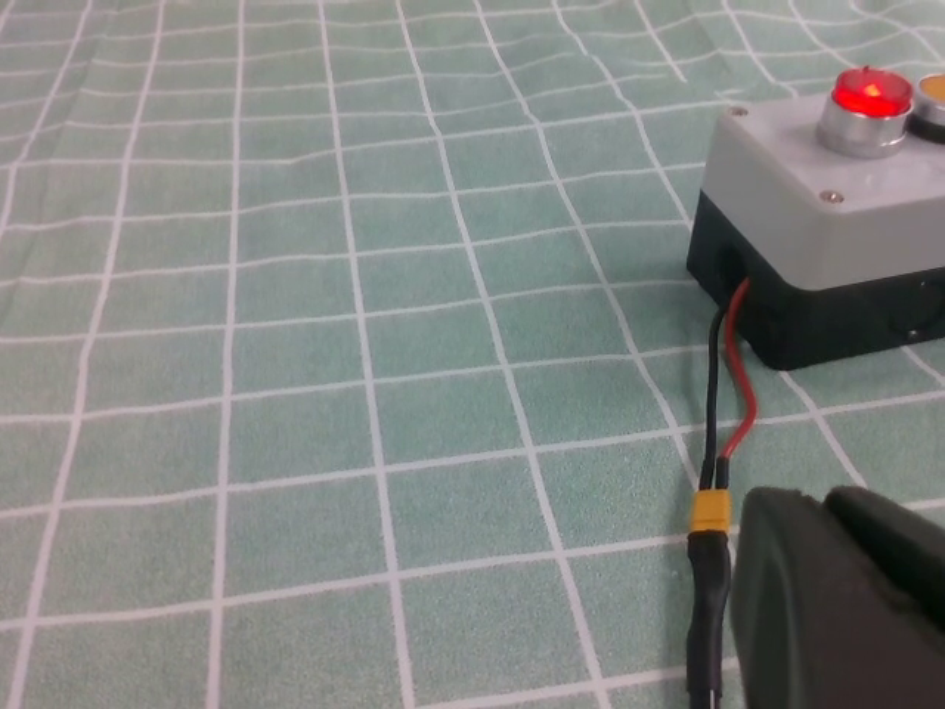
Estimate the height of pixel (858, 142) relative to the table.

roughly 70 mm

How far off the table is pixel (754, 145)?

roughly 64 mm

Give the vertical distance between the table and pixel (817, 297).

roughly 31 mm

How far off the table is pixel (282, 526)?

roughly 0 mm

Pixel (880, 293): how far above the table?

roughly 29 mm

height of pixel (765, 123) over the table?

roughly 65 mm

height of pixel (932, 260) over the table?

roughly 39 mm

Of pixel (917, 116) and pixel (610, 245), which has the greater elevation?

pixel (917, 116)

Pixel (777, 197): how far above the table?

roughly 57 mm

